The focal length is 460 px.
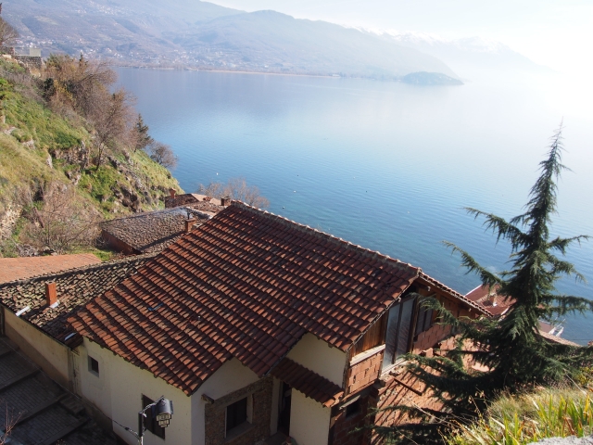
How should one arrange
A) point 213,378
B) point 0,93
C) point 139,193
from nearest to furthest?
point 213,378 → point 0,93 → point 139,193

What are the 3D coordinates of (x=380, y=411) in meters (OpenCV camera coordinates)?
(1.72, 3.86, 9.50)

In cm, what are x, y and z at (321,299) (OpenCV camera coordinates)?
(53, 161, 963)

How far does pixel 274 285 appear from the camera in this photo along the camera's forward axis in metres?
10.4

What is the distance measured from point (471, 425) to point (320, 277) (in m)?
4.12

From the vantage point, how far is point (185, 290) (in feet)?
36.3

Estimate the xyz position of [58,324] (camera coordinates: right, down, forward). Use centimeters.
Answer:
(-643, 275, 1257)

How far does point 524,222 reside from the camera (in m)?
8.47

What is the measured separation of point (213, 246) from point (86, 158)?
29927 mm

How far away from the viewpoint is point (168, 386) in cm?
930

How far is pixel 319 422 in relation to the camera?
31.8ft

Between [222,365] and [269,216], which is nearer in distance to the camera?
[222,365]

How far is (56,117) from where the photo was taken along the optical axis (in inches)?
1517

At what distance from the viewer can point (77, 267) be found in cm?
1695

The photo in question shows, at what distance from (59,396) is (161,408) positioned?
739cm

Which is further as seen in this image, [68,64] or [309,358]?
[68,64]

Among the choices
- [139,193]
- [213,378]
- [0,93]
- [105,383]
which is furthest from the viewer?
[139,193]

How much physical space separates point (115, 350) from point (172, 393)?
1.71 meters

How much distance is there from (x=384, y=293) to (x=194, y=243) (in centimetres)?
568

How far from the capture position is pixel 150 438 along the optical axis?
404 inches

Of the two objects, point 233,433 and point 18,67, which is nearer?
point 233,433

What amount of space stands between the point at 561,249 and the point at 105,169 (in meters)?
37.2

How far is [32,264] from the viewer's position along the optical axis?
1855 centimetres
